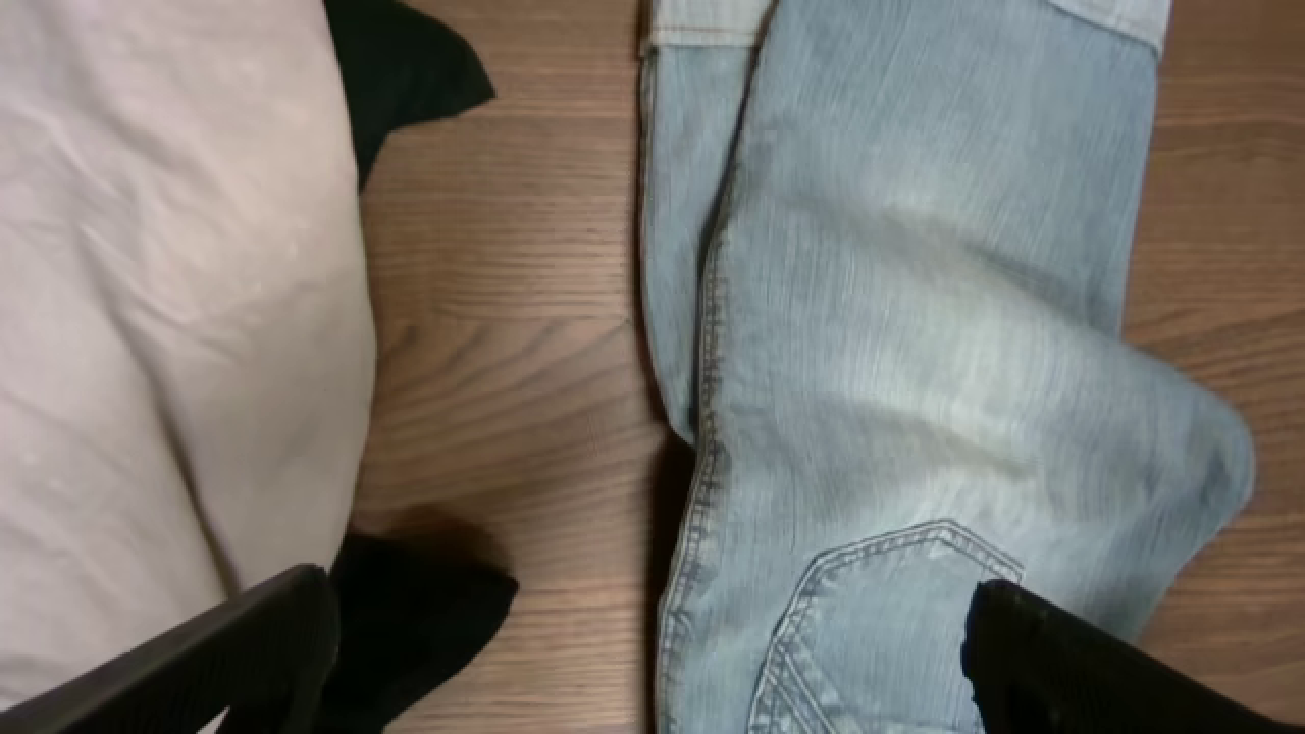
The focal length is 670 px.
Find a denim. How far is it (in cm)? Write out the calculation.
Position in the image: (949, 445)
Endpoints: (657, 372), (1148, 358)
Size in the image = √((1148 - 657)² + (372 - 358)²) = 491 px
True size ≈ 24.2 cm
Depth = focal length · true size / size in the image = 670 · 24.2 / 491 = 33.0 cm
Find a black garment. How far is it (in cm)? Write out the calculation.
Position in the image: (414, 78)
Endpoints: (346, 94), (482, 68)
Size in the image = √((482 - 346)² + (94 - 68)²) = 138 px
True size ≈ 5.6 cm
Depth = focal length · true size / size in the image = 670 · 5.6 / 138 = 27.2 cm
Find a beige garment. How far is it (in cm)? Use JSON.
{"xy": [188, 343], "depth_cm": 23.9}
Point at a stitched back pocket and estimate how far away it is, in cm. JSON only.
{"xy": [863, 675], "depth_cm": 31.4}
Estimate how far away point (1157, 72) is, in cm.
34.5
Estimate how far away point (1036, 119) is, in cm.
33.4
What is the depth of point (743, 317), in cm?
30.8
